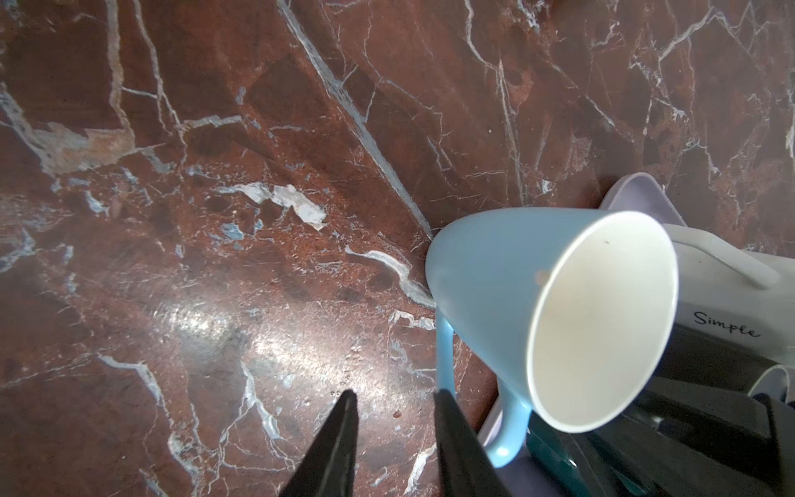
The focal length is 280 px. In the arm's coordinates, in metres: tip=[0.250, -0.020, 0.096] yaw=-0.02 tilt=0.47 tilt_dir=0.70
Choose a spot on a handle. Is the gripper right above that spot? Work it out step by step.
Handle: pixel (691, 237)
Going straight down, the gripper lands at: (342, 310)
Offset right in the image ≈ 0.259 m
Offset up in the image ≈ 0.038 m
Image right, in the arm's axes = (cos(yaw), sin(yaw)) = (cos(-0.02), sin(-0.02)) = (1.000, -0.020)
Image up, in the arm's axes = (-sin(yaw), cos(yaw)) = (0.020, 1.000)
Move = offset right * image right + offset up * image up = 0.259 * (1.000, -0.020) + 0.038 * (0.020, 1.000) = (0.260, 0.033) m
New position = tip + move = (0.250, -0.020) + (0.260, 0.033) = (0.510, 0.013) m
Length of the move = sqrt(0.260^2 + 0.033^2) = 0.262 m
Lined up (within 0.02 m)? 0.262 >= 0.02, so no
